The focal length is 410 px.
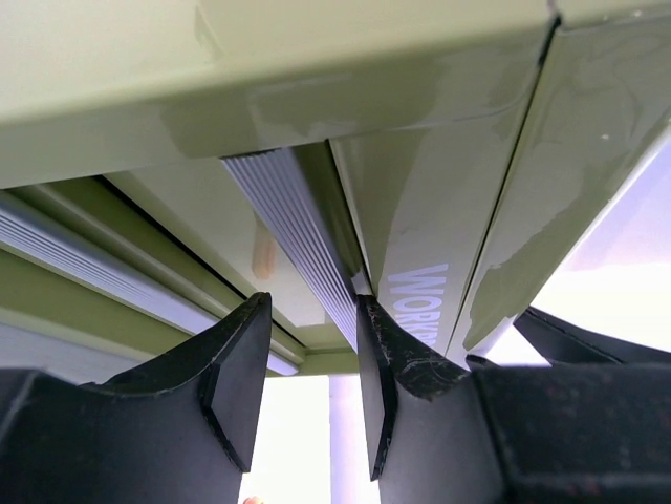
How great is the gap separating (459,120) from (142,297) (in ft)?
0.437

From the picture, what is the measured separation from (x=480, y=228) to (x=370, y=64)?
6.2 centimetres

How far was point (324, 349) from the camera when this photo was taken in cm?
29.7

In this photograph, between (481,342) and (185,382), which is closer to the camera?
(185,382)

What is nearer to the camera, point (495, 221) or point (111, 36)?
point (111, 36)

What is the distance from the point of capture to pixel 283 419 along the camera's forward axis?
500 mm

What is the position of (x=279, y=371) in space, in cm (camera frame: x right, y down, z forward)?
(-3.3, 7.9, 28.2)

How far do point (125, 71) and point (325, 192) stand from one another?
0.044 m

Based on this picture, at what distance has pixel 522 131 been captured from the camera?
72 millimetres

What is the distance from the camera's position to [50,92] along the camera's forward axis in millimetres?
63

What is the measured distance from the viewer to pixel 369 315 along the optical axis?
11.6 centimetres

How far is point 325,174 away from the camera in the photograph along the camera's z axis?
0.280 feet

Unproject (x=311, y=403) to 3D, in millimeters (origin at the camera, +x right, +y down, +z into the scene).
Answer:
(-25, 235, 653)

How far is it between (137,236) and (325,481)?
2.213 ft

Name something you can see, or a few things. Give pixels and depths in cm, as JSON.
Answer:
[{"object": "ribbed drawer handle", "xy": [288, 221], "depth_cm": 9.7}]

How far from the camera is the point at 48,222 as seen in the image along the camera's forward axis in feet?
0.356

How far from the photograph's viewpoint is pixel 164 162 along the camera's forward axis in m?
0.074

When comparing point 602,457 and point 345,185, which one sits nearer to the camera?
point 602,457
